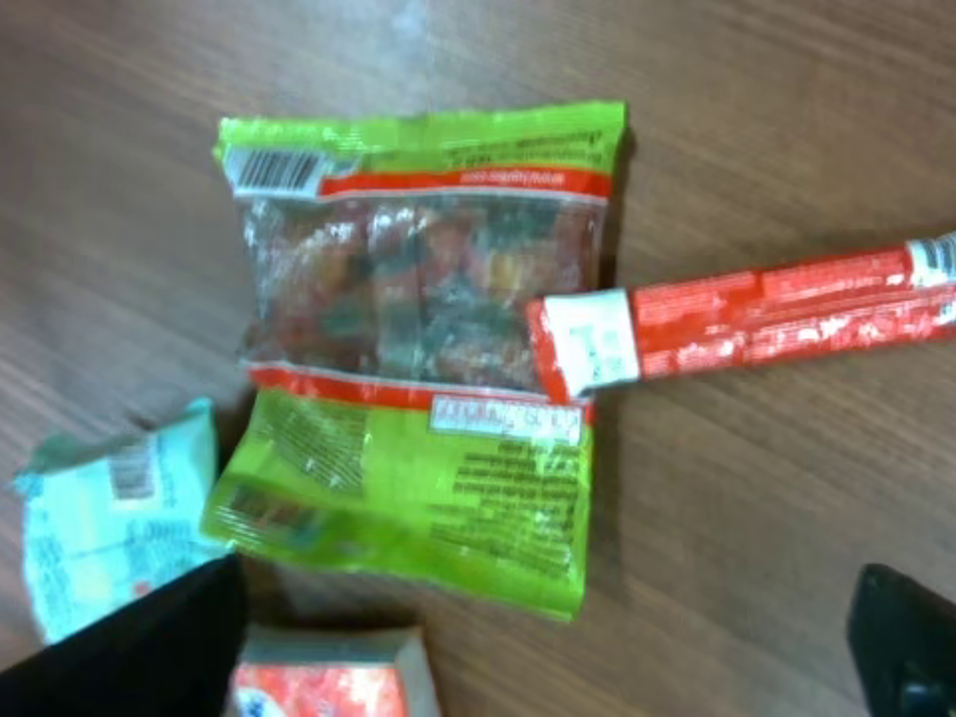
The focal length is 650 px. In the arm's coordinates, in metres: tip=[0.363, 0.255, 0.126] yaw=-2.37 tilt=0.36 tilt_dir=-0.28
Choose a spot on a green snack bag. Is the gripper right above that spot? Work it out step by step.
Green snack bag: at (409, 467)
Going straight down, the gripper lands at: (619, 409)
Offset right in the picture ≈ -0.068 m
Offset up in the picture ≈ -0.016 m
Picture right, in the arm's axes = (cos(yaw), sin(yaw)) = (cos(-2.37), sin(-2.37)) = (-0.717, -0.697)
Picture up, in the arm's axes = (-sin(yaw), cos(yaw)) = (0.697, -0.717)
Move = offset right · picture right + offset up · picture up = -0.068 · (-0.717, -0.697) + (-0.016) · (0.697, -0.717) = (0.038, 0.059) m
New position = tip + move = (0.363, 0.255) + (0.038, 0.059) = (0.401, 0.314) m
Length of the move = √(0.038² + 0.059²) = 0.070 m
Lined up (within 0.02 m)? 0.070 ≥ 0.02, so no
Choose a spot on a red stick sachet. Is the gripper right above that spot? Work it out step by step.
Red stick sachet: at (945, 287)
Going straight down, the gripper lands at: (619, 409)
Offset right in the picture ≈ 0.096 m
Offset up in the picture ≈ 0.043 m
Picture right, in the arm's axes = (cos(yaw), sin(yaw)) = (cos(-2.37), sin(-2.37)) = (-0.717, -0.697)
Picture up, in the arm's axes = (-sin(yaw), cos(yaw)) = (0.697, -0.717)
Move = offset right · picture right + offset up · picture up = 0.096 · (-0.717, -0.697) + 0.043 · (0.697, -0.717) = (-0.039, -0.098) m
New position = tip + move = (0.363, 0.255) + (-0.039, -0.098) = (0.324, 0.157) m
Length of the move = √((-0.039)² + (-0.098)²) = 0.105 m
Lined up (within 0.02 m)? 0.105 ≥ 0.02, so no
